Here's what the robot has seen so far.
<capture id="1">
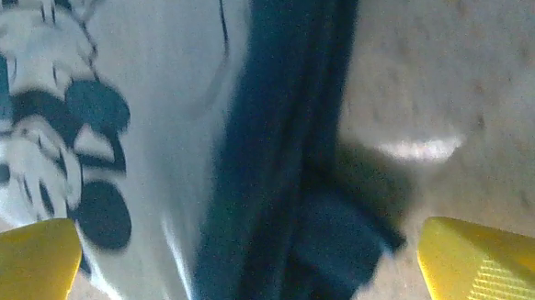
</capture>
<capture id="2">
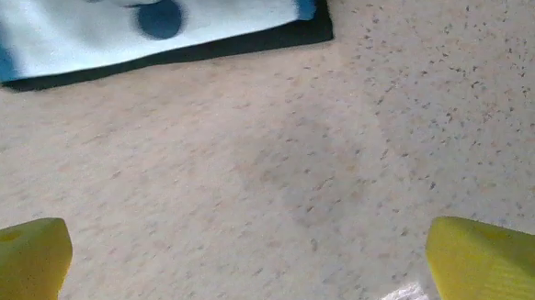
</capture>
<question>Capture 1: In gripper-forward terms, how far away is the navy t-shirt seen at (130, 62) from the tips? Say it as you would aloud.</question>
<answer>one inch</answer>
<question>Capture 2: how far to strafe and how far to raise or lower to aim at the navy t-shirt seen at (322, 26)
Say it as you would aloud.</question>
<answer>two inches right / one inch up</answer>
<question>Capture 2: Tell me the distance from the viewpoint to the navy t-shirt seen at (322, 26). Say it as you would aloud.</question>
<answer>nine inches</answer>
